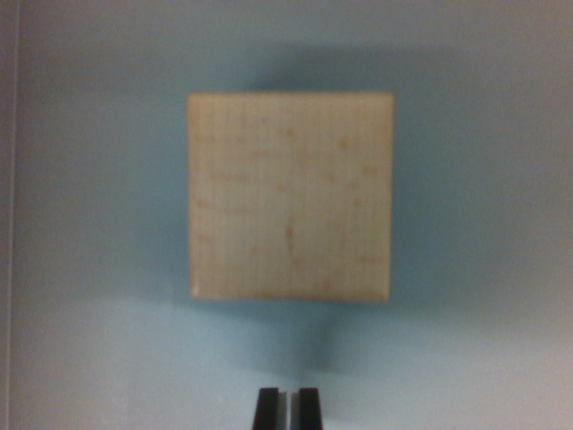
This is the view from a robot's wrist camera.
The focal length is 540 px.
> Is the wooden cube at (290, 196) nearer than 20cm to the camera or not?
Yes.
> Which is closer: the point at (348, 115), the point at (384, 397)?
The point at (348, 115).
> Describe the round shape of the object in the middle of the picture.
The object in the middle isn't round; its visible face is square.
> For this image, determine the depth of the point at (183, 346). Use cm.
16.2cm.
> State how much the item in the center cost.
I can't tell what it cost from a photo.
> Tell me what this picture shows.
A pale wooden block with light brown flecks sits on a plain blue-grey surface, with two dark gripper tips at the bottom edge.
